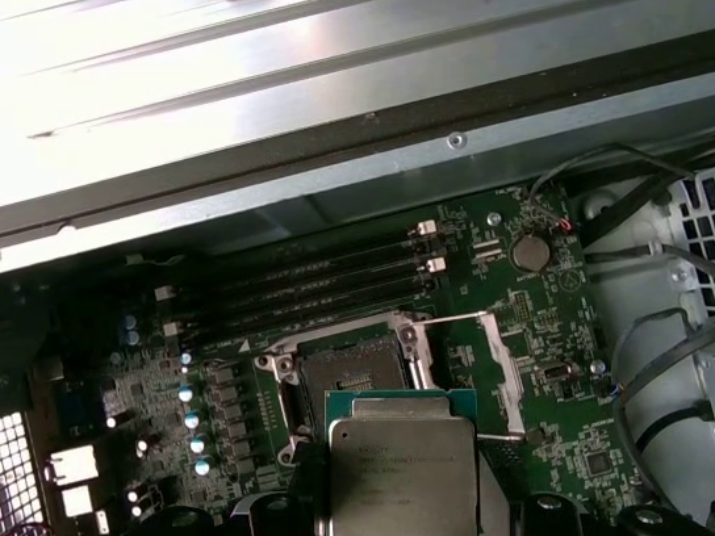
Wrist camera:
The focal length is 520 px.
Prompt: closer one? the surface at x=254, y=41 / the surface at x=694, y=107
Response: The surface at x=694, y=107

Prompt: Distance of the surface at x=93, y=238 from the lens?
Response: 15.4 centimetres

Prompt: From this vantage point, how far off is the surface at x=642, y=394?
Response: 29.5 centimetres

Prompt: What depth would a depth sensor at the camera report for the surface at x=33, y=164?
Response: 32.0 centimetres

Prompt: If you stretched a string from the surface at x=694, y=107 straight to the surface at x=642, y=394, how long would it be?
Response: 16.9 centimetres

